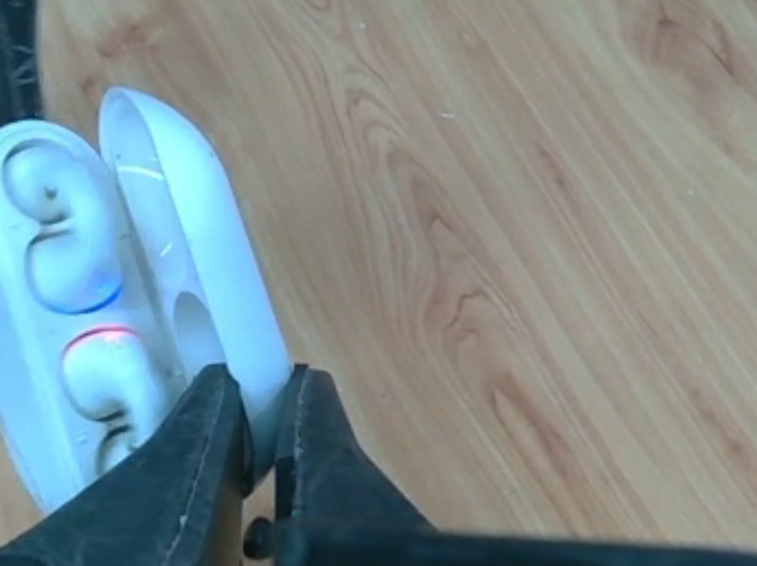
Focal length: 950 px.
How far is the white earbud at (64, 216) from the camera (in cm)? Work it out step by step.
Physical span ≈ 2.7 cm
Endpoints: (46, 144), (87, 310)
Apparent span = √((87 − 46)² + (310 − 144)²) = 171 px
Distance from the camera = focal length × physical span ÷ apparent span = 950 × 2.7 ÷ 171 = 15.0 cm
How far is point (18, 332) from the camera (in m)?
0.14
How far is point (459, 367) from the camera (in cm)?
41.5
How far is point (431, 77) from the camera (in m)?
0.47
